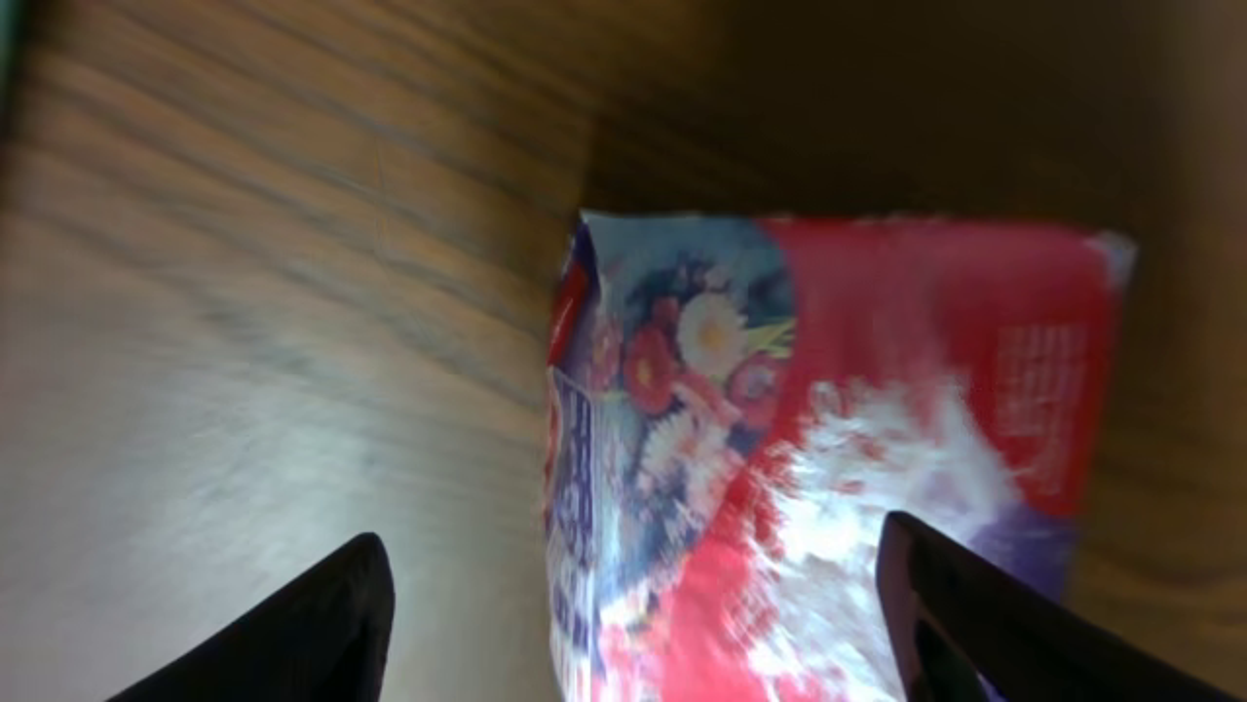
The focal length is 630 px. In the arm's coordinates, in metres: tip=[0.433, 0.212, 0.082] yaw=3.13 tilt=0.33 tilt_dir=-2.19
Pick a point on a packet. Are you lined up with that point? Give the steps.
Packet: at (819, 428)
Where the gripper would land: (588, 501)
Error right in the picture ~ 0.045 m
Error up in the picture ~ 0.015 m
Picture right, in the arm's axes = (cos(yaw), sin(yaw)) = (cos(3.13), sin(3.13)) = (-1.000, 0.012)
Picture up, in the arm's axes = (-sin(yaw), cos(yaw)) = (-0.012, -1.000)
Move = error right * picture right + error up * picture up = 0.045 * (-1.000, 0.012) + 0.015 * (-0.012, -1.000) = (-0.045, -0.014) m
New position = tip + move = (0.433, 0.212) + (-0.045, -0.014) = (0.388, 0.198) m
Distance to move = sqrt((-0.045)**2 + (-0.014)**2) = 0.047 m
Lined up (within 0.02 m)? 0.047 >= 0.02, so no
